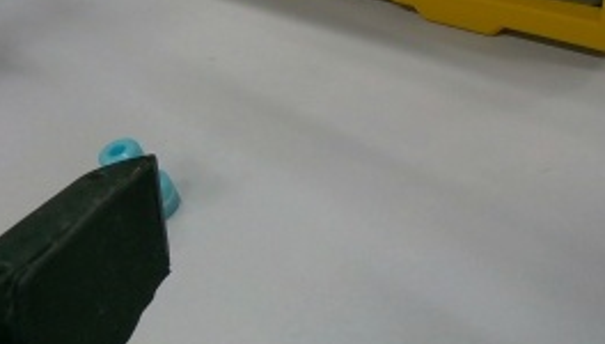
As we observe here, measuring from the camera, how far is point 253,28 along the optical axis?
35.6 cm

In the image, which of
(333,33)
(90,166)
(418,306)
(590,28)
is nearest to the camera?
(418,306)

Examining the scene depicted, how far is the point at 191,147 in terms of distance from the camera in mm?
271

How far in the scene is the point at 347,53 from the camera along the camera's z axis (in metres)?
0.30

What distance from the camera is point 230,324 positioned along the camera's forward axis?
0.616 feet

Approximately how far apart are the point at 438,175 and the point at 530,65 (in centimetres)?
9.5

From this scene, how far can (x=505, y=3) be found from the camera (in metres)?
0.26

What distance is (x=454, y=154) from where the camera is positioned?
22.1 cm

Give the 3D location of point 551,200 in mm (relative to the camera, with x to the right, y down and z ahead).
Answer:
(99, 12, 189)

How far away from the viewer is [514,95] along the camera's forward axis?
240 mm

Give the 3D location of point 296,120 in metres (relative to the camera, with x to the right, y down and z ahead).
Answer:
(-0.002, -0.028, 0.266)

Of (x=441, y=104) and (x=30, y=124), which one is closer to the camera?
(x=441, y=104)

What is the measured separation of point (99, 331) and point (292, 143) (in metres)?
0.18

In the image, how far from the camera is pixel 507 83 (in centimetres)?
24.7

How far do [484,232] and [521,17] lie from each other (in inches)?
5.43

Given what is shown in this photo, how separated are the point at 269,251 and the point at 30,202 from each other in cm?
13.8

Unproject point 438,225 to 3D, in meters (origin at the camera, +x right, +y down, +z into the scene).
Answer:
(0.055, 0.021, 0.195)

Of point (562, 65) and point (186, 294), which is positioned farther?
point (562, 65)

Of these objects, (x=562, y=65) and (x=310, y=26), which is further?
(x=310, y=26)

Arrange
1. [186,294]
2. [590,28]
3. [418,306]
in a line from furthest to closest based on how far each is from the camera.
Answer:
[590,28], [186,294], [418,306]

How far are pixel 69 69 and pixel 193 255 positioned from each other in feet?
0.73

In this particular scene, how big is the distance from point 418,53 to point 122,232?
0.24m

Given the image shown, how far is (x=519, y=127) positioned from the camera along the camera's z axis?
22.3 centimetres
